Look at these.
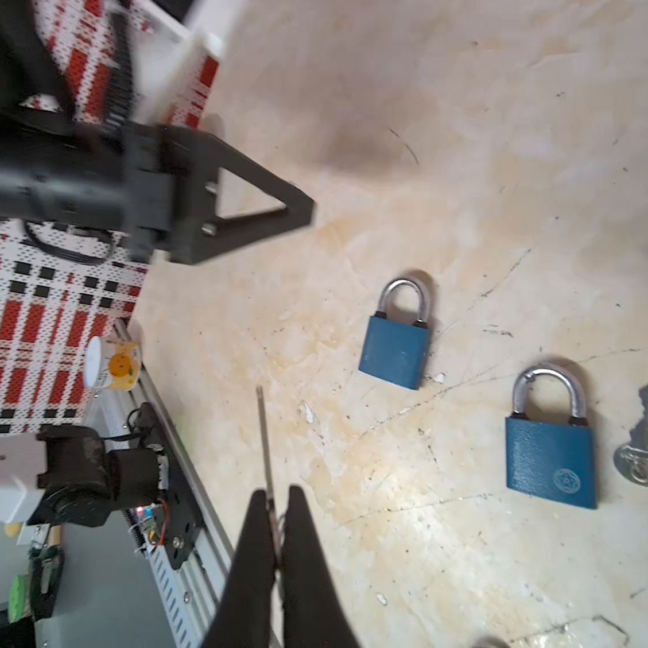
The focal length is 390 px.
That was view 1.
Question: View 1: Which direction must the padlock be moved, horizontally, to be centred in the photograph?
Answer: left

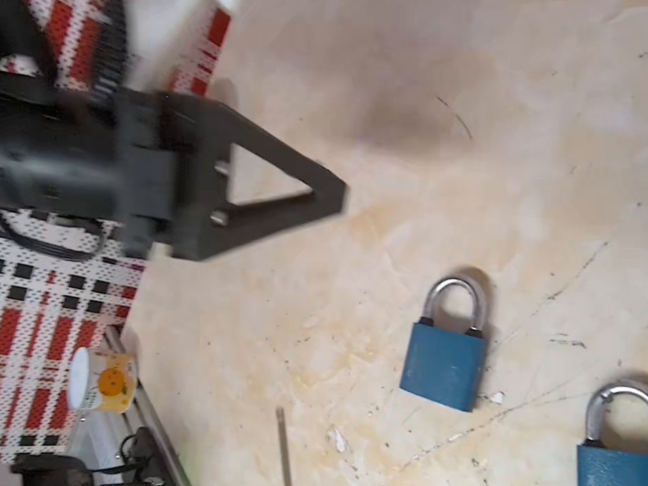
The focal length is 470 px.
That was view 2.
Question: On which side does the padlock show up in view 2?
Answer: right

